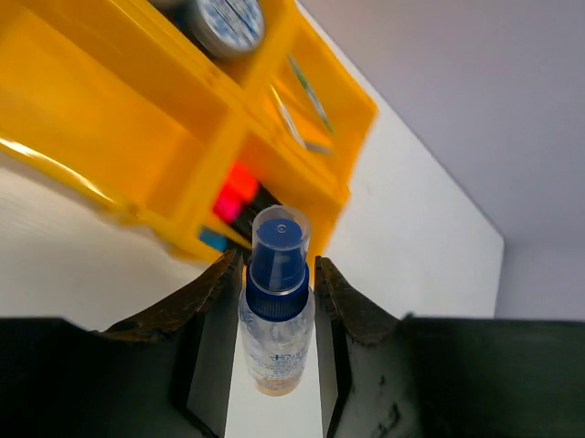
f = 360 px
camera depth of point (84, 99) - 28 cm
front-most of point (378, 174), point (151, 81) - point (151, 81)
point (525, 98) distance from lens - 46 cm
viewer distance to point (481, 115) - 51 cm
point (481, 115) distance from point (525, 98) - 6 cm
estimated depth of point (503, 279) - 86 cm
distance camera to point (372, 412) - 6 cm
